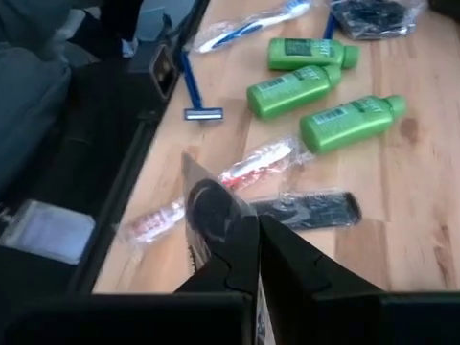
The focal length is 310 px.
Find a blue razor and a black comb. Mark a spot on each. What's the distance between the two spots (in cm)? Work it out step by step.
Blue razor: at (193, 96), depth ≈ 34.5 cm
Black comb: at (312, 206), depth ≈ 26.6 cm
Gap across the image ≈ 16.0 cm
Depth gap = 34.5 − 26.6 = 7.9 cm
Straight-line distance = √(gap across the image² + depth gap²) = √(16.0² + 7.9²) = 17.8 cm
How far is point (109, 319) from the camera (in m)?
0.035
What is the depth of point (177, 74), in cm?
35.9
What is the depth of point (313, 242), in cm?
25.1
